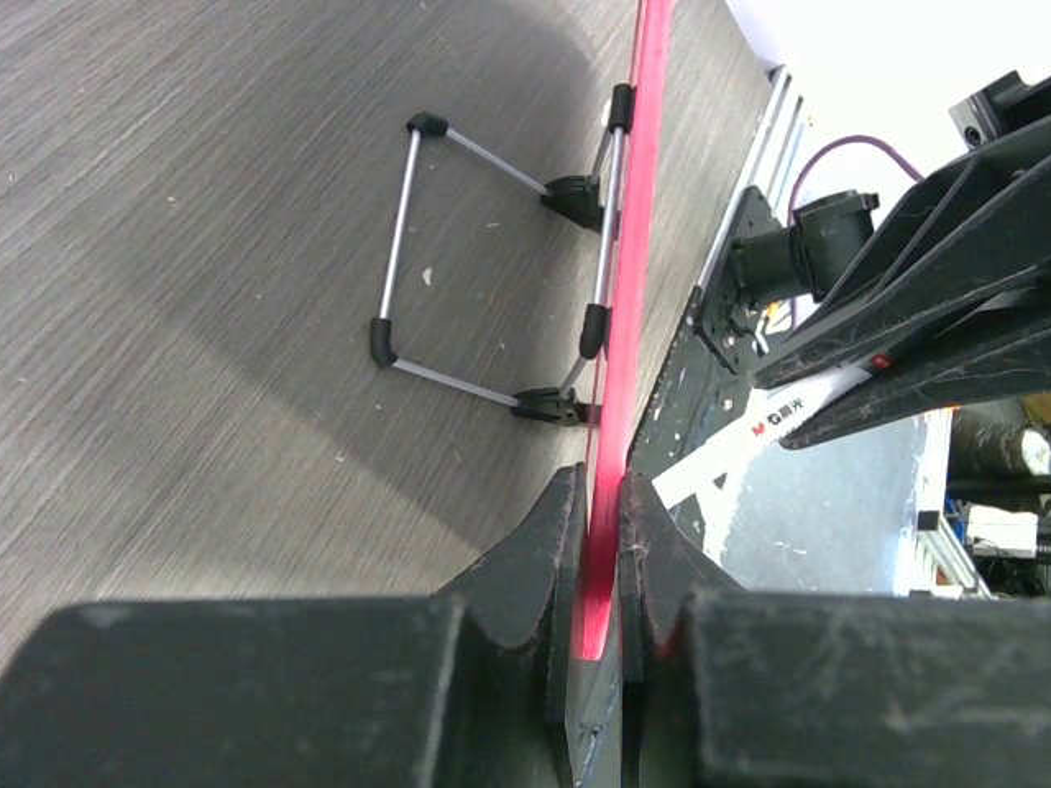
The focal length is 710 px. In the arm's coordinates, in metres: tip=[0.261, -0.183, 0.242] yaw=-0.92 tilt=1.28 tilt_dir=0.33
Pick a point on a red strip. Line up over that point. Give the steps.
Red strip: at (611, 426)
Going straight down, the gripper lands at: (214, 535)
Offset right in the picture ≈ -0.004 m
Offset up in the picture ≈ 0.011 m
Picture right, in the arm's axes = (cos(yaw), sin(yaw)) = (cos(-0.92), sin(-0.92)) = (0.606, -0.796)
Picture up, in the arm's axes = (-sin(yaw), cos(yaw)) = (0.796, 0.606)
Move = offset right × picture right + offset up × picture up = -0.004 × (0.606, -0.796) + 0.011 × (0.796, 0.606) = (0.006, 0.010) m
Goal = tip + move = (0.261, -0.183) + (0.006, 0.010) = (0.267, -0.173) m
Length of the move = √(0.006² + 0.010²) = 0.012 m
Lined up before moving (within 0.02 m)? 0.012 < 0.02, so yes
